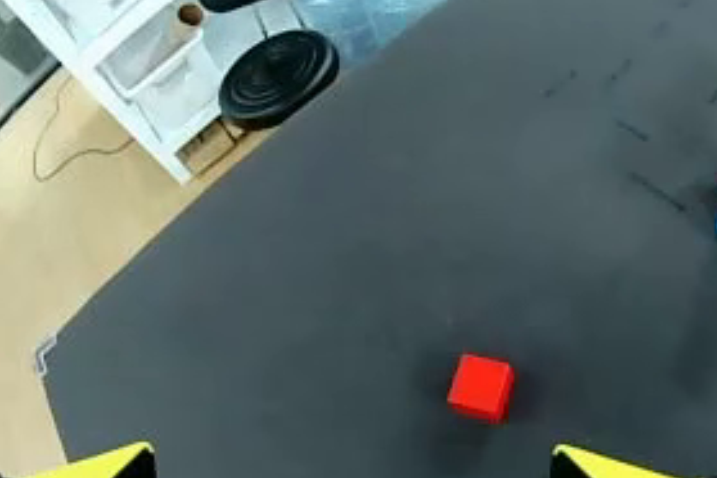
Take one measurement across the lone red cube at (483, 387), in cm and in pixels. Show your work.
Physical size ~ 3.8 cm
Edges: (450, 380), (513, 395)
Size in pixels = sqrt((513 - 450)**2 + (395 - 380)**2) = 65 px
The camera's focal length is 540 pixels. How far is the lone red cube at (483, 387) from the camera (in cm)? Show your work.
Depth = focal length * physical size / size in pixels = 540 * 3.8 / 65 = 31.6 cm
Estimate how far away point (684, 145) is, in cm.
35.1
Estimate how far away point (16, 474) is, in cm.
140.9
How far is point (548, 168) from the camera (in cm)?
38.8
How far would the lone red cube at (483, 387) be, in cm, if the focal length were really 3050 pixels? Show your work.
Depth = focal length * physical size / size in pixels = 3050 * 3.8 / 65 = 178.3 cm
